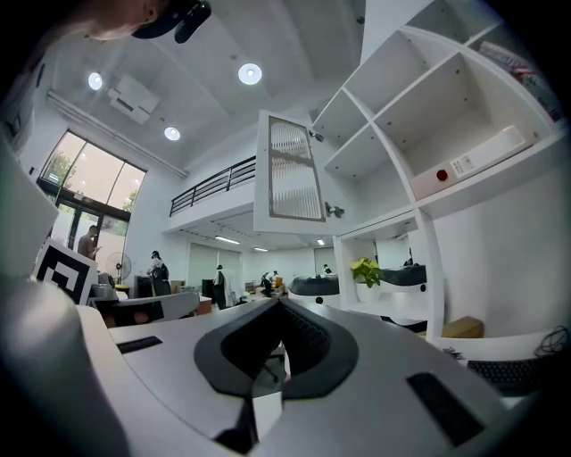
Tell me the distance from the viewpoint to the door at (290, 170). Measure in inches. 19.1
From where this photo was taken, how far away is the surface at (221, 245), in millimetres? 5787
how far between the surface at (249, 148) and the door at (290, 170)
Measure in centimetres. 339.1
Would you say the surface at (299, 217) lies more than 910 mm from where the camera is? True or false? false
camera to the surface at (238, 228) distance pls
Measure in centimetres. 428.8
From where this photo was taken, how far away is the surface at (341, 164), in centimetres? 54.4
